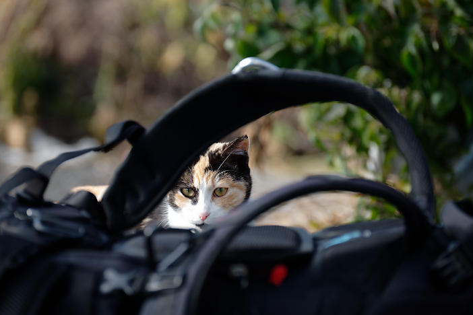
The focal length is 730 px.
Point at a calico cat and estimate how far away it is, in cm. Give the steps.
Position in the image: (203, 188)
Edge pixels: (71, 192), (248, 166)
Size in the image = sqrt((248 - 71)**2 + (192 - 166)**2) = 179 px
True size ~ 20.0 cm
Depth = focal length * true size / size in the image = 730 * 20.0 / 179 = 81.6 cm
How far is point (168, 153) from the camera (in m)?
0.692
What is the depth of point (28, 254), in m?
0.567
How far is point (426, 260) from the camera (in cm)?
56.0
